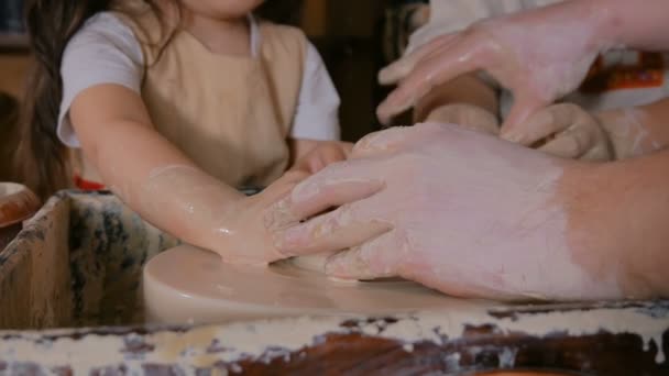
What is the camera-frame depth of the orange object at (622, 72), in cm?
115.4
